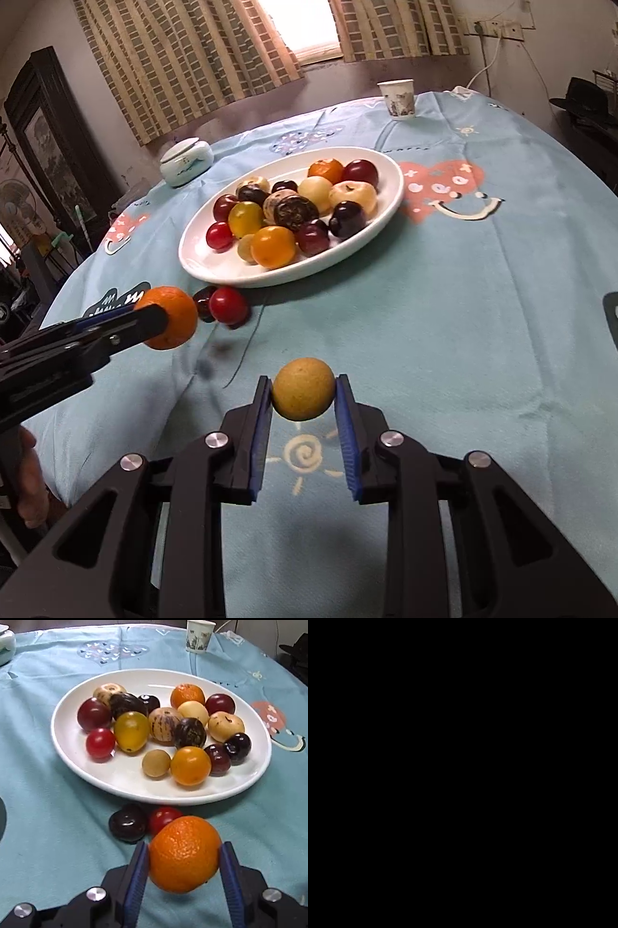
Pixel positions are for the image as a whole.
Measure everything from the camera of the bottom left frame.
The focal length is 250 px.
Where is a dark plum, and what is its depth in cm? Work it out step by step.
Location: (128, 824)
Endpoints: (113, 837), (146, 811)
Apparent size = √((146 − 113)² + (837 − 811)²) = 42 px
Real size ≈ 3.3 cm
Distance = focal length × real size / apparent size = 250 × 3.3 / 42 = 19.6 cm
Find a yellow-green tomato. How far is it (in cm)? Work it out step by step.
Location: (131, 732)
Endpoints: (132, 711), (132, 754)
Apparent size = 754 − 711 = 43 px
Real size ≈ 4.4 cm
Distance = focal length × real size / apparent size = 250 × 4.4 / 43 = 25.6 cm
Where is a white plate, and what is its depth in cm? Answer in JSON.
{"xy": [111, 774], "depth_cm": 23.7}
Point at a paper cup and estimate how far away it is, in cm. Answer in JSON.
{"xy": [200, 630], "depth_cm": 51.2}
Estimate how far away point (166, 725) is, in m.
0.258
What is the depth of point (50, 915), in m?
0.071
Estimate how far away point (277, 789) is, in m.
0.275
